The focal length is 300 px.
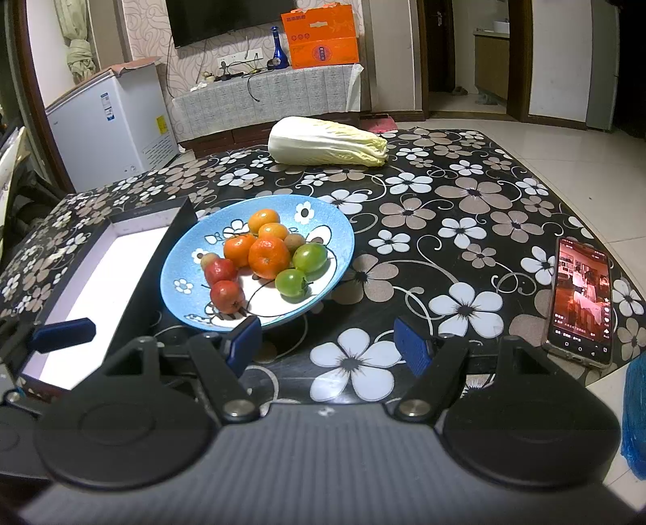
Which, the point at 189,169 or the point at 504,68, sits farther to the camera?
the point at 504,68

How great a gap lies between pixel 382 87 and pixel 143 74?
1.741 m

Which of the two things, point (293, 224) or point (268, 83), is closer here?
point (293, 224)

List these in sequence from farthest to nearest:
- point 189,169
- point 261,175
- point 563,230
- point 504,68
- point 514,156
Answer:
point 504,68, point 514,156, point 189,169, point 261,175, point 563,230

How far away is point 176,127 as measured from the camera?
2069 mm

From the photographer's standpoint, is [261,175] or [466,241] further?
[261,175]

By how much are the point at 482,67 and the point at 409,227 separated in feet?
11.109

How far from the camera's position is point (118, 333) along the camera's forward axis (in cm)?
21.1

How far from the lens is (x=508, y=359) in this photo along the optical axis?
0.225 feet

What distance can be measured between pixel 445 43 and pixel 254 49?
2149mm

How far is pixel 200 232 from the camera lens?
1.117 ft

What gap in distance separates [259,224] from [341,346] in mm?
169

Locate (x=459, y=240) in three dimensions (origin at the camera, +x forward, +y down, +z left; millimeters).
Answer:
(315, -9, -147)

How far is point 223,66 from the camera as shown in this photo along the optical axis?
71.71 inches

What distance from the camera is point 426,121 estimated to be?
2.090 meters

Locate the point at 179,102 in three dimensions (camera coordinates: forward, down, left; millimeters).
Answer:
(1611, -948, 966)

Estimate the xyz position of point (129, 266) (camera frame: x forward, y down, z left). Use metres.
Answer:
(0.349, 0.025, 0.274)

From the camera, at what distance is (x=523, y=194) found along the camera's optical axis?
1.225 feet

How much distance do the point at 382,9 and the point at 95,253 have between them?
216.2 cm

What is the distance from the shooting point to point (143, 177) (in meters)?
0.621

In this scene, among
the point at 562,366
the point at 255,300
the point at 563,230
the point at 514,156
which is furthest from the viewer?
the point at 514,156

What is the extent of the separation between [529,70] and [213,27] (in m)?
2.493

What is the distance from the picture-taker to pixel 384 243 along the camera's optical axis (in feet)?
1.074
